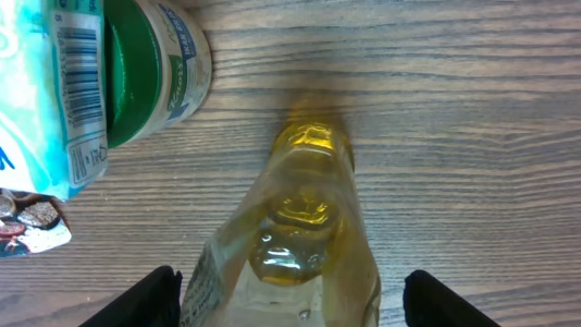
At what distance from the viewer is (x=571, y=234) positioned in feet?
0.63

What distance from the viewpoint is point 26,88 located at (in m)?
0.08

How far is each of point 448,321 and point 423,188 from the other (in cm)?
13.1

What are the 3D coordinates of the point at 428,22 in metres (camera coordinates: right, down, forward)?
(0.068, -0.070, 0.171)

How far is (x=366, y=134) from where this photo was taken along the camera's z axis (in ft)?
0.62

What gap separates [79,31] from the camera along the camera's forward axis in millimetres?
93

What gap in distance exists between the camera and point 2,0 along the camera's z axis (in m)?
0.08

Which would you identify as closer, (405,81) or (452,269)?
(405,81)

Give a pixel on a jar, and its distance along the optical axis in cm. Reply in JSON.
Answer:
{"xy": [158, 67], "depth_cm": 12.7}

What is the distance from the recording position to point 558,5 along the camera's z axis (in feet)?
0.53

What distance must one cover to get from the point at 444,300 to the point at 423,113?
0.415 ft

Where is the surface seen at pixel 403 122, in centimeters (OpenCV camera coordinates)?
(6.0, -2.2, 18.5)

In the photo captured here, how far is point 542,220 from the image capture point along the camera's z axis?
19.1 centimetres

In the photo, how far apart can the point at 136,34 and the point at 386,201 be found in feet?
0.48

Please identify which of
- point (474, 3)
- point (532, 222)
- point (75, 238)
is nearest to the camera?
point (474, 3)

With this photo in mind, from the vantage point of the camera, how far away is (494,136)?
0.18 meters

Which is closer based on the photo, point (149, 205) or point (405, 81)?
point (405, 81)

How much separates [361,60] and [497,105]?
74 millimetres

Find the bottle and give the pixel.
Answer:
(305, 214)
